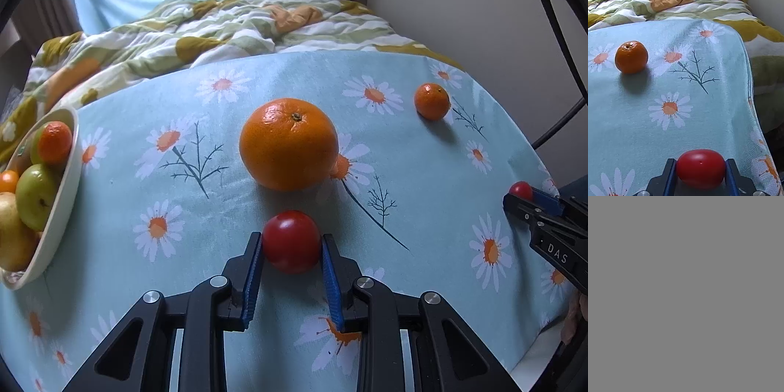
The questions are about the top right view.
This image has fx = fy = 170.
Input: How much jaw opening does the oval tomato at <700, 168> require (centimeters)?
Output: 3.4 cm, roughly.
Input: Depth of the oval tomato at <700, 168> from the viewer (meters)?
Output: Close to 0.106 m.
